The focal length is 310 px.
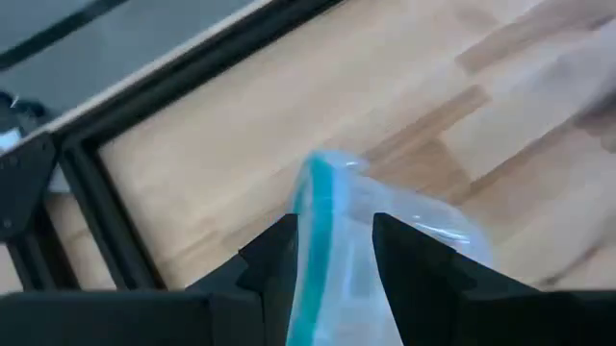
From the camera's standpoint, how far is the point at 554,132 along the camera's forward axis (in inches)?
9.92

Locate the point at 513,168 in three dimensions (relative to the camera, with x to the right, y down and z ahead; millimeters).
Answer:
(163, -6, 248)

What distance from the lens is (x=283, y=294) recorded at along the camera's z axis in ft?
0.254

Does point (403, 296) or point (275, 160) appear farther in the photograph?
point (275, 160)

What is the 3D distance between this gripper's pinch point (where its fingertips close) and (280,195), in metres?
0.146

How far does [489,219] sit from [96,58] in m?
1.480

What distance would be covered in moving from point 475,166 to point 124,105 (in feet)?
0.977

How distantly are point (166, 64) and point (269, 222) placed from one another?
0.164 m

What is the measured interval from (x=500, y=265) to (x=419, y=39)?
0.661 ft

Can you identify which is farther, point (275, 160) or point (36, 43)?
point (36, 43)

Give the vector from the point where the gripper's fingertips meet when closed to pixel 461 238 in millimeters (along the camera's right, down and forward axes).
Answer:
(104, 29, 124)

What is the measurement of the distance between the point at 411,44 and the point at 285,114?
13.1cm

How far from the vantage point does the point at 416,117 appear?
0.861 feet

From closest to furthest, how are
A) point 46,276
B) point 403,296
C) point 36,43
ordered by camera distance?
point 403,296
point 46,276
point 36,43

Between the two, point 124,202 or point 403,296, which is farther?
point 124,202

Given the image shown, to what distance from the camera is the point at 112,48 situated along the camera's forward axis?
123.2 cm

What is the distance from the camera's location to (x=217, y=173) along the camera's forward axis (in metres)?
0.259

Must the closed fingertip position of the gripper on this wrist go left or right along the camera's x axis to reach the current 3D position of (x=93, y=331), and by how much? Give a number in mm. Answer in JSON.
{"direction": "left", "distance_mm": 35}

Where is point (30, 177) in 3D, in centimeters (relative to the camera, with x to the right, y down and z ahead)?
(-23.2, 0.1, 25.5)

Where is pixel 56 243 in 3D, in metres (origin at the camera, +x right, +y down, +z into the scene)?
(-0.204, 0.055, 0.247)

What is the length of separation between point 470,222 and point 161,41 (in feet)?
4.428

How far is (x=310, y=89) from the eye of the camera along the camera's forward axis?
0.274 meters

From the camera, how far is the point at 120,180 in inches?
10.25

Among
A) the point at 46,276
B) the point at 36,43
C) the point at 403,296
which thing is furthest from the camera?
the point at 36,43

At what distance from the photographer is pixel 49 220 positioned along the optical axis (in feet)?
0.829

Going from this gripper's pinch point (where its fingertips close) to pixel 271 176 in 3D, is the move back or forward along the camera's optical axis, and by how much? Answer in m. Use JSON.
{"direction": "forward", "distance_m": 0.146}

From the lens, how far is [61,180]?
25.6cm
